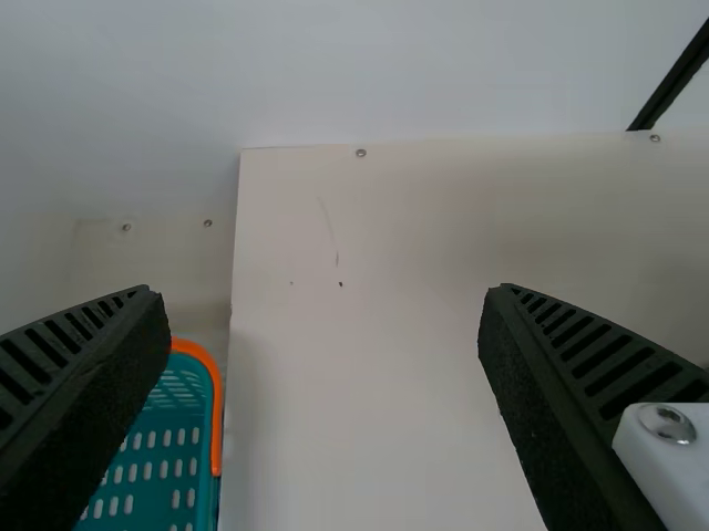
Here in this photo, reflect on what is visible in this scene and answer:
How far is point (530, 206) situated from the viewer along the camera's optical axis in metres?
0.57

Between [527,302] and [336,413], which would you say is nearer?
[527,302]

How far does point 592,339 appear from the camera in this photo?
0.287 feet

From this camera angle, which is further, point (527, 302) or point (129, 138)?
point (129, 138)

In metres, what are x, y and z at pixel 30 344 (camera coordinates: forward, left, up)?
(0.083, 0.063, -0.017)

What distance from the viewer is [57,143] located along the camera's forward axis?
58.0cm

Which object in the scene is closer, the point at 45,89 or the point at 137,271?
the point at 45,89

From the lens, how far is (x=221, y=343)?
62.3 centimetres

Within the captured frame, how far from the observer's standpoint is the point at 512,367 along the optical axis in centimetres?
9.5

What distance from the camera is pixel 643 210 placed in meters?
0.57

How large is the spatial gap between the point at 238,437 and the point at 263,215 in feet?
0.88

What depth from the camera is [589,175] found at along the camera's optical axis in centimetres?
59.8

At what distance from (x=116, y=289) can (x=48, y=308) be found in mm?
98

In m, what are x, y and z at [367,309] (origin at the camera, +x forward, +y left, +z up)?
(0.496, -0.015, -0.058)

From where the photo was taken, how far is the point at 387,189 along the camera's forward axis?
0.58 meters

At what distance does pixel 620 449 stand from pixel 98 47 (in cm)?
57.7

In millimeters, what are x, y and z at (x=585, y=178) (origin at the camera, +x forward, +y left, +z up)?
(596, -321, 112)

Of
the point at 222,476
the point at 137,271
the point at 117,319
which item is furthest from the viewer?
the point at 137,271

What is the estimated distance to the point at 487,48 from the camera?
50.7 centimetres

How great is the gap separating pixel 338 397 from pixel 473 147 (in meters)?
0.40

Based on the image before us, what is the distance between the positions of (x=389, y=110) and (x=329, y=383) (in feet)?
1.18

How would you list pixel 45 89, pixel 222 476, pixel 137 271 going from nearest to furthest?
pixel 222 476 → pixel 45 89 → pixel 137 271

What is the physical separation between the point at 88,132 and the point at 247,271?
295 millimetres
